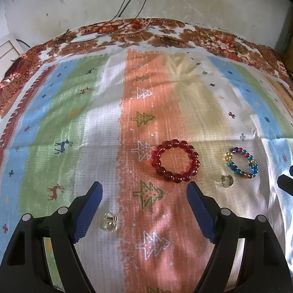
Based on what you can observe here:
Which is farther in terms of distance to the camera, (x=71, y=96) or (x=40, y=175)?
(x=71, y=96)

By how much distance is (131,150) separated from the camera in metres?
0.213

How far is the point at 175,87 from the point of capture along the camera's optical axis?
30.1cm

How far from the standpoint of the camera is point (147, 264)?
123mm

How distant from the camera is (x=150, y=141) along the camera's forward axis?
0.223m

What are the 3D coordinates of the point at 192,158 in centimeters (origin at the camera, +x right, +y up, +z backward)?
(7.1, -1.8, -20.5)

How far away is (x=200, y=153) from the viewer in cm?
21.1

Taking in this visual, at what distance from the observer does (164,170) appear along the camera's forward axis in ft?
0.631

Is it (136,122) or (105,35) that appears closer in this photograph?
(136,122)

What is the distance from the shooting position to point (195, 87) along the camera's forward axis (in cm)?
30.5

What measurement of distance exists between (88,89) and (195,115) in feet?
0.824

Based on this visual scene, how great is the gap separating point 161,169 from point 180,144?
5.3cm

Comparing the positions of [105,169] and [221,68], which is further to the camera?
[221,68]

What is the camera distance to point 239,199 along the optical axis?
0.552 ft

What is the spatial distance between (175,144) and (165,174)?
5.3 centimetres

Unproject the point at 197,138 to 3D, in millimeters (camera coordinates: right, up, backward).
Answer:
(86, 14, -224)

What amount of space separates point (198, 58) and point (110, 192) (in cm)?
51.4

